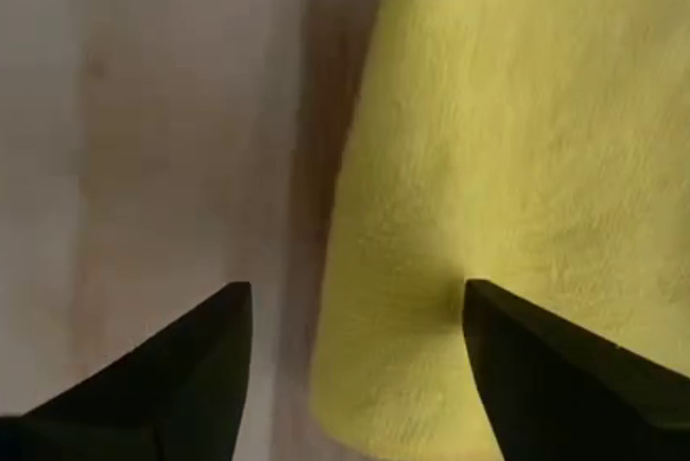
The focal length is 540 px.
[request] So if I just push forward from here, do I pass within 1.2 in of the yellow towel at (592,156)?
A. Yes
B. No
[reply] B. No
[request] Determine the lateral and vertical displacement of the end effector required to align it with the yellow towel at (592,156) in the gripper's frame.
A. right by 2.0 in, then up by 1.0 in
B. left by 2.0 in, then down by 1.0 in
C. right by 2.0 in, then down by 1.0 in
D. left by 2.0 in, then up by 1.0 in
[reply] A. right by 2.0 in, then up by 1.0 in
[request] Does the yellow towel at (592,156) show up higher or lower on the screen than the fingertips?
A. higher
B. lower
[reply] A. higher
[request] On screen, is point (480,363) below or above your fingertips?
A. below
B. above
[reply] A. below
